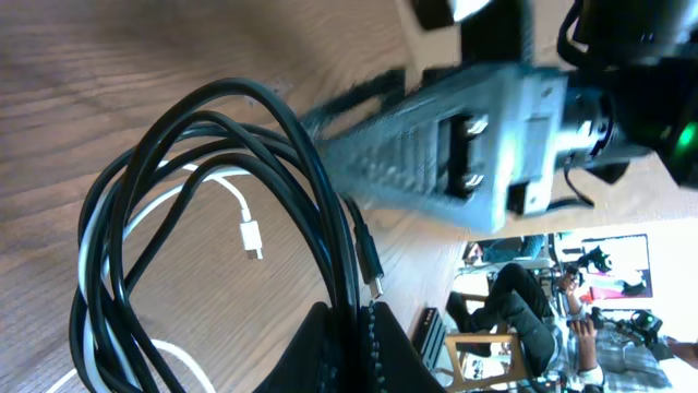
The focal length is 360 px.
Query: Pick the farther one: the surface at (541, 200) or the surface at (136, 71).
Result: The surface at (136, 71)
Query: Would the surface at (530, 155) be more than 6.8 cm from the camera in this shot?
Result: Yes
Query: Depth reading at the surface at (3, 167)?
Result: About 19.9 cm
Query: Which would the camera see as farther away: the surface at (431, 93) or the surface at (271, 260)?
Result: The surface at (271, 260)
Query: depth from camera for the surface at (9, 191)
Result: About 20.0 cm
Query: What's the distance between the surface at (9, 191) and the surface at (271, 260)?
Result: About 20.3 cm
